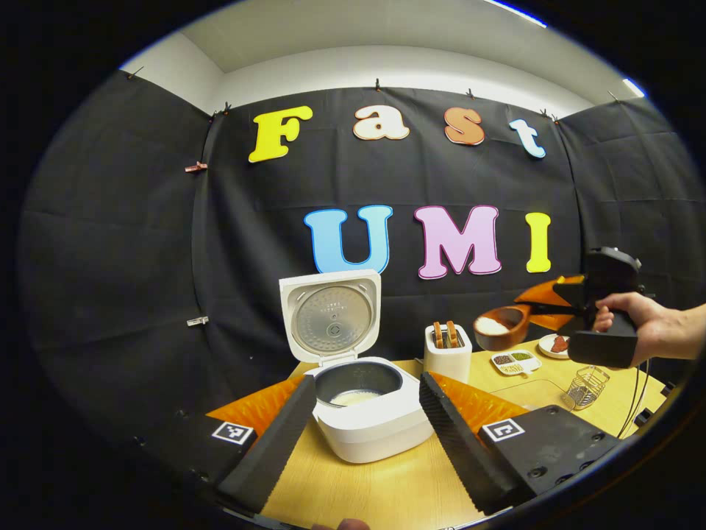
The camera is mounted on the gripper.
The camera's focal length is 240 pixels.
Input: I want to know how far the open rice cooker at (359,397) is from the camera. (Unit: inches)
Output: 20.5 in
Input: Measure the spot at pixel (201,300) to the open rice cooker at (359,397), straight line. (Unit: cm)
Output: 77.2 cm
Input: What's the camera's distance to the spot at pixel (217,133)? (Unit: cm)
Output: 87.0 cm
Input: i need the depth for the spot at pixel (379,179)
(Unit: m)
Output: 0.836 m
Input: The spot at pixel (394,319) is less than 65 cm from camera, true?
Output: No
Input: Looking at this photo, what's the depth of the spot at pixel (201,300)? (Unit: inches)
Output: 33.3 in
